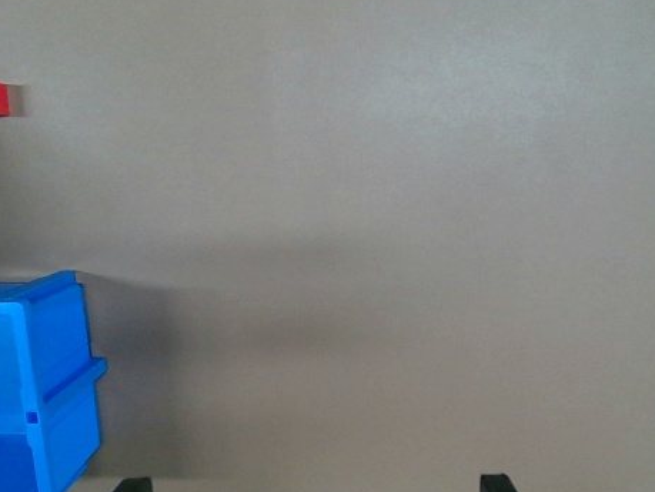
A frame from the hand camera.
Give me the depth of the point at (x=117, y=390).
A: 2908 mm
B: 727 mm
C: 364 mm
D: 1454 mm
B
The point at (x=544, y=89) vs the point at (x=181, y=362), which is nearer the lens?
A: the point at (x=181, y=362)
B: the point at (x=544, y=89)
B
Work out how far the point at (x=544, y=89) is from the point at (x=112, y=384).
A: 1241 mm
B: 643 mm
B
